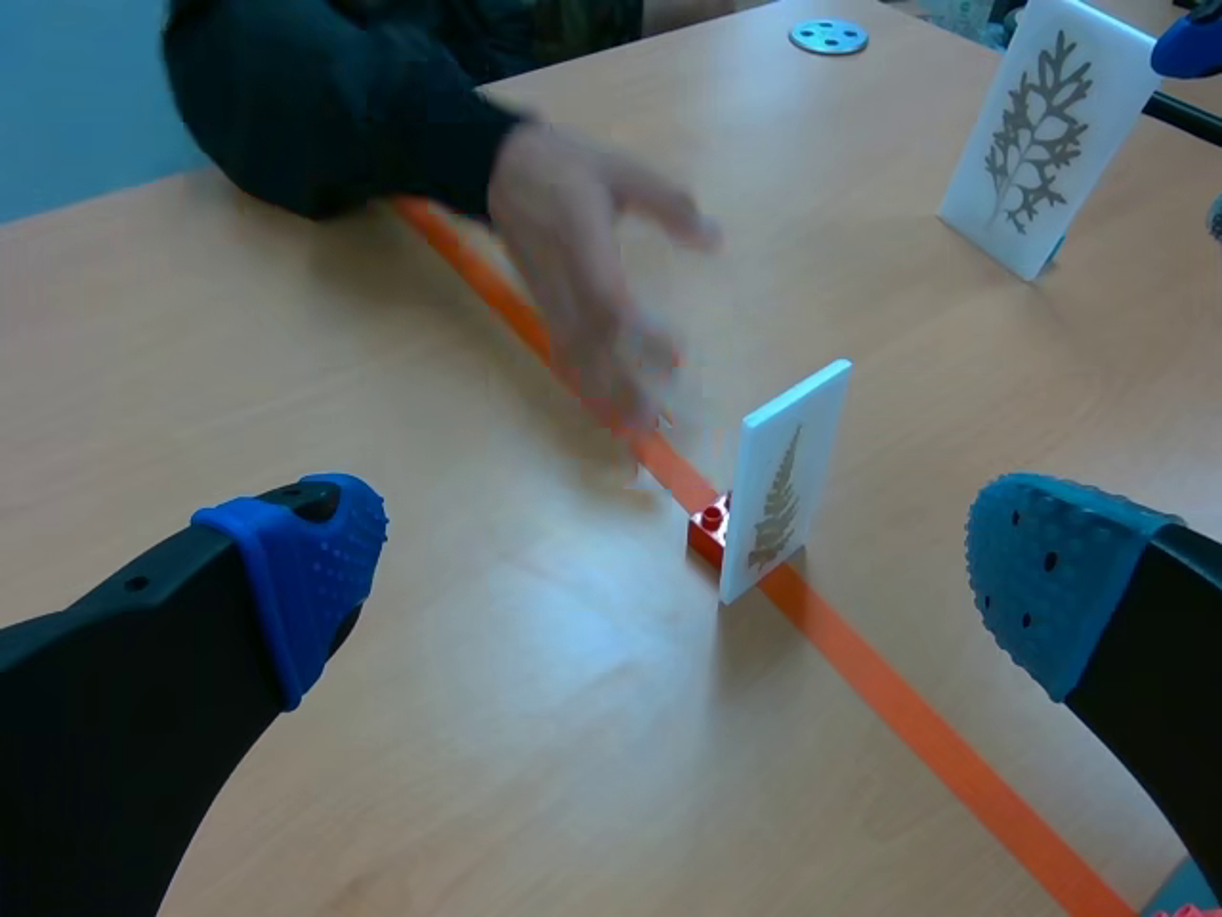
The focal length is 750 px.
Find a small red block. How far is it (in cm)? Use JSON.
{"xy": [707, 530], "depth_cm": 34.2}
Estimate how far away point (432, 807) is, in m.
0.281
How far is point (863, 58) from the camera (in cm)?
70.7
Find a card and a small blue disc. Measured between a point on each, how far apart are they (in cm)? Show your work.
Card: pixel (787, 488), depth ≈ 30.8 cm
Small blue disc: pixel (825, 35), depth ≈ 73.4 cm
Difference in the image plane ≈ 46.0 cm
Depth difference = 73.4 − 30.8 = 42.6 cm
Total distance = √(difference in the image plane² + depth difference²) = √(46.0² + 42.6²) = 62.7 cm
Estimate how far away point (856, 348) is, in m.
0.450
